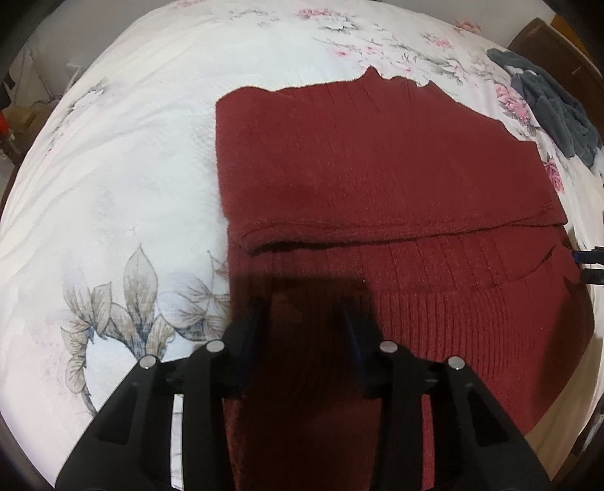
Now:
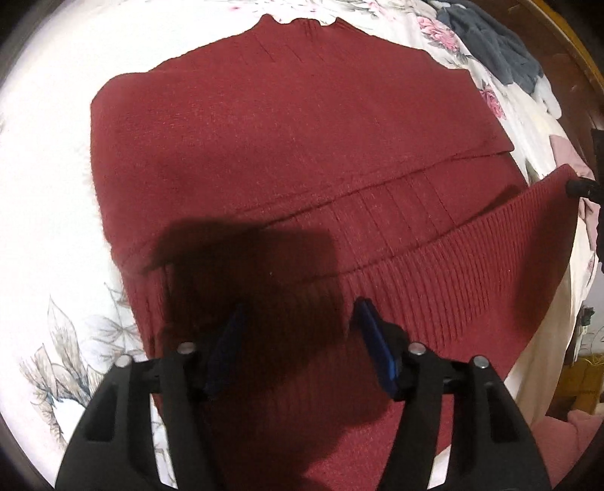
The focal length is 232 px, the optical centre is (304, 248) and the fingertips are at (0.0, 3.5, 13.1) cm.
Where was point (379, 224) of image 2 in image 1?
[451, 265]
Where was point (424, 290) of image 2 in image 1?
[475, 326]
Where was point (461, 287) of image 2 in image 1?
[504, 333]
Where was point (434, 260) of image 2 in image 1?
[487, 303]
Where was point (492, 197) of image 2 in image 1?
[541, 262]
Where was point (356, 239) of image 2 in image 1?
[432, 271]
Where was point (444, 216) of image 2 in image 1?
[500, 270]
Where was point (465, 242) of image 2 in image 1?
[513, 295]
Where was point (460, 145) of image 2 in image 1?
[522, 212]
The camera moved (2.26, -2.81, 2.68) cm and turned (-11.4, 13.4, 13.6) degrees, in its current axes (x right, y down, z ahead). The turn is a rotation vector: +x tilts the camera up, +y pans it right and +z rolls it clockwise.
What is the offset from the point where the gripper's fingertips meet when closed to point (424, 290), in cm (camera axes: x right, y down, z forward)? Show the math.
Match in image 1: (475, 326)
Lens distortion: too large to triangulate
Depth by eye: about 13.7 cm
Right of the camera: about 7.9 cm
Down from the camera: about 2.8 cm
Offset = (right, down, depth) - fingertips = (7.9, 2.8, 13.7) - (0.0, 3.5, 13.1) = (7.9, -0.7, 0.6) cm
Between the fingers? no
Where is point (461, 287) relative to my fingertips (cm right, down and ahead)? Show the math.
Match in image 1: (504, 333)
Lens distortion: too large to triangulate
Depth by eye: about 14.5 cm
Right of the camera: about 11.9 cm
Down from the camera: about 3.0 cm
Offset = (right, down, depth) - fingertips = (11.9, 3.0, 14.5) - (0.0, 3.5, 13.1) = (11.9, -0.5, 1.4) cm
Between the fingers? no
